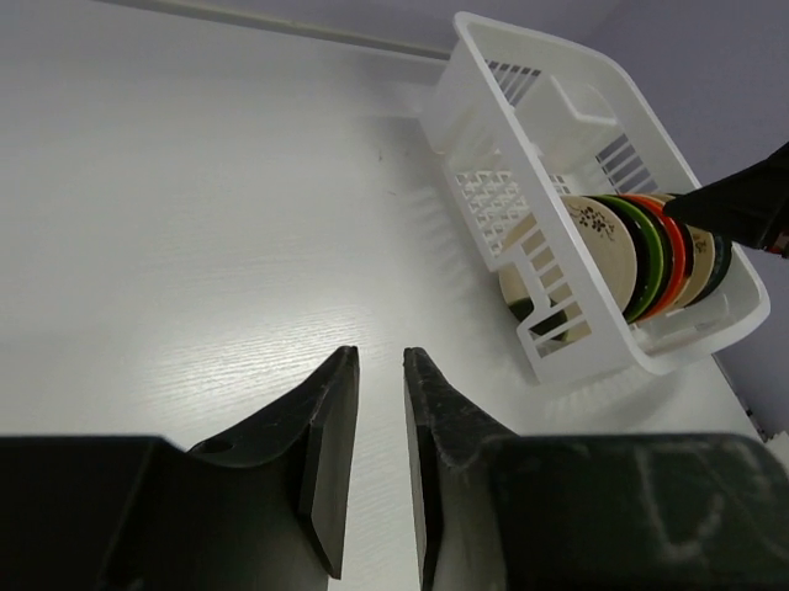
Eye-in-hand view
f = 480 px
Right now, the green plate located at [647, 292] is 16.1 inches from the gripper tips.
